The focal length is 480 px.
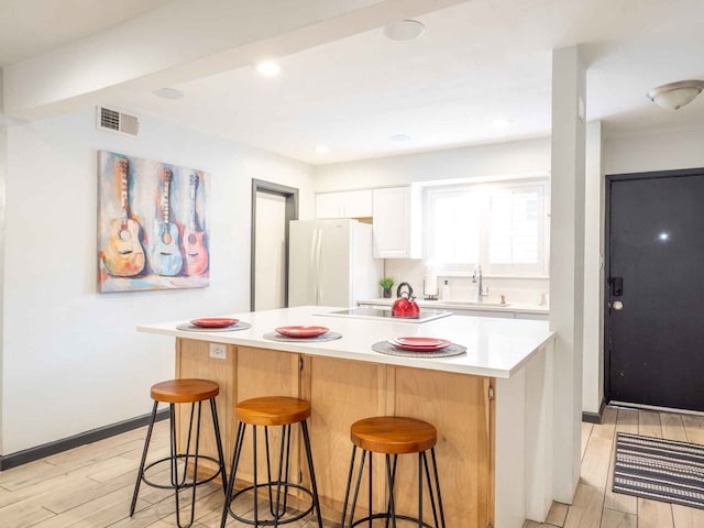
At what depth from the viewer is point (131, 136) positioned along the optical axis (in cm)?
368

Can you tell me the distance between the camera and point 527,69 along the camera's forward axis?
114 inches

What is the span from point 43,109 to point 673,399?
209 inches

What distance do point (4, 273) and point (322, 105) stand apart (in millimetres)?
2360

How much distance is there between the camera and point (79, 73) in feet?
8.42

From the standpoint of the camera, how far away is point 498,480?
198 cm

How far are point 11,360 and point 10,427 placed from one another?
0.42 metres

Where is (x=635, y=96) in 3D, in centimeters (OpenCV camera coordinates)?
(196, -116, 332)

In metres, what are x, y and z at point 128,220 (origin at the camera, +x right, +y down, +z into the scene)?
(-1.69, -0.33, 3.62)

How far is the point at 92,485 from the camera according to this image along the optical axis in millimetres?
2752

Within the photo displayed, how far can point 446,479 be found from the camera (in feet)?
6.69

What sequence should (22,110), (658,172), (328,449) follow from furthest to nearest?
(658,172) → (22,110) → (328,449)

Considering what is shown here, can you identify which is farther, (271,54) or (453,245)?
(453,245)

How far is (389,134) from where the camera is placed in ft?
14.2

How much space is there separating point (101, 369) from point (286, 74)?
2.47 meters

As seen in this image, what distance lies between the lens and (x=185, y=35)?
2176 mm

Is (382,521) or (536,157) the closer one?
(382,521)

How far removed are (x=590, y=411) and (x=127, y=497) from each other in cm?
344

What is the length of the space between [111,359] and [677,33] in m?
4.07

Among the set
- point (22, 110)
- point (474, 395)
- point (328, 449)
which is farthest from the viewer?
point (22, 110)

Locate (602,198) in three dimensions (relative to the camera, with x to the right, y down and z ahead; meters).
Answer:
(2.29, -0.60, 4.41)

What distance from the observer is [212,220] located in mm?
4340

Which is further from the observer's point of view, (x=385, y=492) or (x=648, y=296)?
(x=648, y=296)
